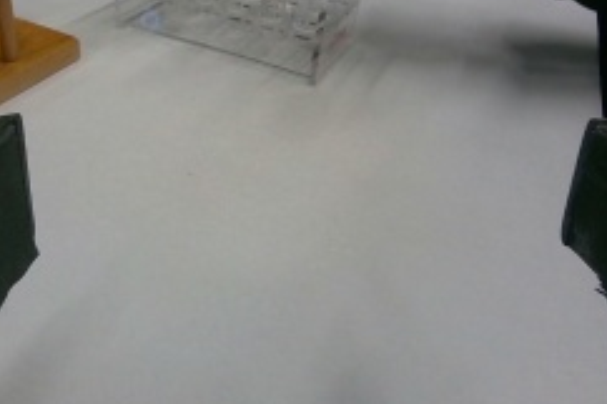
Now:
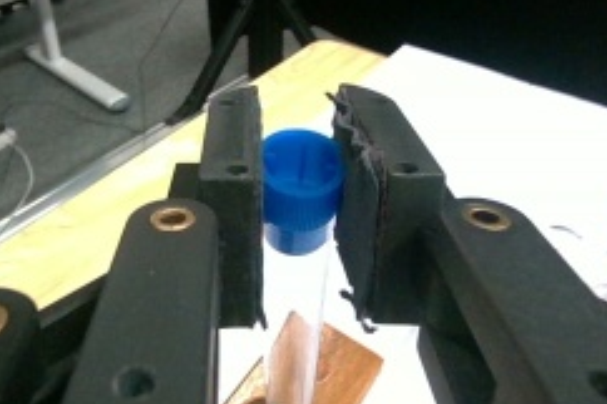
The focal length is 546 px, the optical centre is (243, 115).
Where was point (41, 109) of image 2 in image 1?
out of view
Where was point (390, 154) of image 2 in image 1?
on the gripper
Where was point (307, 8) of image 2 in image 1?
out of view
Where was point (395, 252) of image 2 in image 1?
on the gripper
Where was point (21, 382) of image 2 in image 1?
on the gripper
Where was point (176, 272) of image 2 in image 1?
on the gripper
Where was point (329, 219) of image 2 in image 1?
on the gripper
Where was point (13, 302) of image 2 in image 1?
on the gripper
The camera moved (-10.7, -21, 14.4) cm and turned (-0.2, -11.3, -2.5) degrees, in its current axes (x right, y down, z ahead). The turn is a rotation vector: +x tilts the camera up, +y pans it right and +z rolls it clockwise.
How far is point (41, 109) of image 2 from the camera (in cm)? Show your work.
Same point in image 1: out of view, so can't triangulate
Depth by eye ~ 154.8 cm
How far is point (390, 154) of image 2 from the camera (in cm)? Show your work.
Same point in image 1: it moves with the camera, so can't triangulate
Depth by eye ~ 7.7 cm
